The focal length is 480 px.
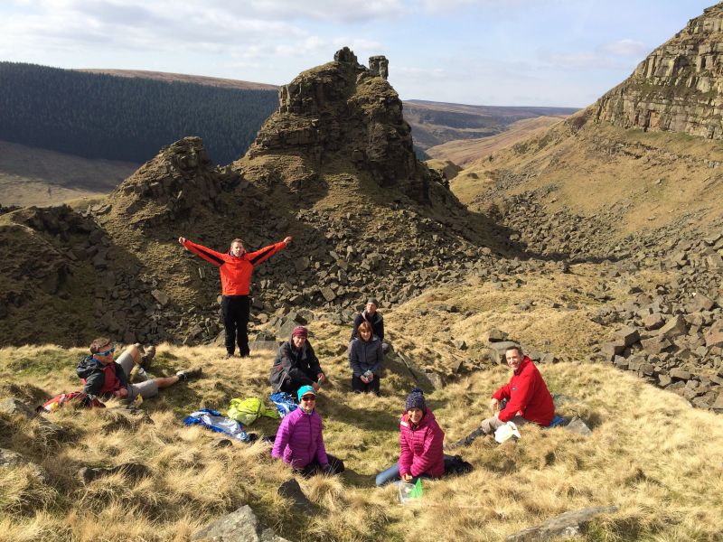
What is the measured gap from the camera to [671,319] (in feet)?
75.1

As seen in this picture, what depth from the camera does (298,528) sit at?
7066 millimetres

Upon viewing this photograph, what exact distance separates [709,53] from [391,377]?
6258 centimetres

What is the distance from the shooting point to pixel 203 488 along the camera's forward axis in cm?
732

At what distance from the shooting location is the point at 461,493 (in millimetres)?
8688

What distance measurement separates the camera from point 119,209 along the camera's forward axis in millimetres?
35062

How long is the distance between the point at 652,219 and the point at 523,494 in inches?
1912

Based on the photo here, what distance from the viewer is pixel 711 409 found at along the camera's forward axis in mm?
16984

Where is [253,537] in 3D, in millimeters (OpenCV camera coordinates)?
(-1354, 3336, 6031)

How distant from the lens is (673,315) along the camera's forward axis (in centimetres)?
2378

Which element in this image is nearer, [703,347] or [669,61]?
[703,347]

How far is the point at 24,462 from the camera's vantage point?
22.0 ft

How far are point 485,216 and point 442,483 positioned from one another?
56726mm

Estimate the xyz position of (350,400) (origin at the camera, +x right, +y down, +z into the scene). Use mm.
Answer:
(-331, 3801, 14102)

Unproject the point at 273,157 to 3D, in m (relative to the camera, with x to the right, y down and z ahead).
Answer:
(-7.76, -9.99, 42.38)

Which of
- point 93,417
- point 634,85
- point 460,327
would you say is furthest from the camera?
point 634,85

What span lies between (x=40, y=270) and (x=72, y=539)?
1082 inches

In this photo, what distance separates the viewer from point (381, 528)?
765 centimetres

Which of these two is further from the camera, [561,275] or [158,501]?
[561,275]

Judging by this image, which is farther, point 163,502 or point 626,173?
point 626,173

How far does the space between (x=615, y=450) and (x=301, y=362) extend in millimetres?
7788

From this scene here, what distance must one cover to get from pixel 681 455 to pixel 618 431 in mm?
1804

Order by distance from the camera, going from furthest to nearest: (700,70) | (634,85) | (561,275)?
(634,85) → (700,70) → (561,275)
